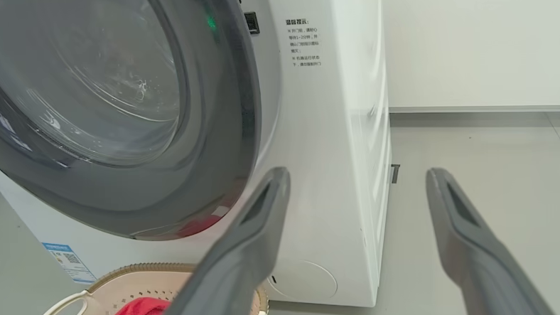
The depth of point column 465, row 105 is 861 millimetres.
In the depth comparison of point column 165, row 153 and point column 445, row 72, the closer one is point column 165, row 153.
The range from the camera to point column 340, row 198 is 406 millimetres.
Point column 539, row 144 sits 795 millimetres from the camera.
